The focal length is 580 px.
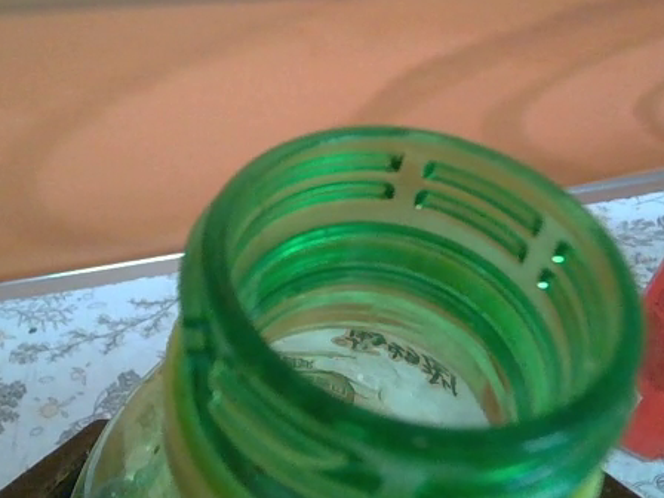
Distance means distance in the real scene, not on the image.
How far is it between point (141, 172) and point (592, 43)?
0.378m

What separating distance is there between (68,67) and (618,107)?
0.470 m

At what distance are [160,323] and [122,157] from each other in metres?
0.120

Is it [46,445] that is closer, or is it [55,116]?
[46,445]

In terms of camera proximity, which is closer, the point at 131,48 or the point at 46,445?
the point at 46,445

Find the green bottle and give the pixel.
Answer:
(415,338)

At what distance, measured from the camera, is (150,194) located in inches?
16.50

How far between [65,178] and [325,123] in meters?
0.191

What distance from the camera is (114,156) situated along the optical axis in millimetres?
391

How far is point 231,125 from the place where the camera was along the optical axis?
16.15 inches

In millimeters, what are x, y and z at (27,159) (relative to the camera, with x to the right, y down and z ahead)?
(-202, -59, 370)

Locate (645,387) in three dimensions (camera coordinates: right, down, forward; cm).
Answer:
(16.1, 7.1, 30.5)

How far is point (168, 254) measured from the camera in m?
0.450

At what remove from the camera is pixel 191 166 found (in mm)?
418

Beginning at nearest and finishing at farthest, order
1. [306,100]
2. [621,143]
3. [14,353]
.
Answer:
[14,353], [306,100], [621,143]

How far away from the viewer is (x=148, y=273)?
1.353 feet

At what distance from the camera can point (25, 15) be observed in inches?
12.59

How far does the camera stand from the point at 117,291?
0.389m
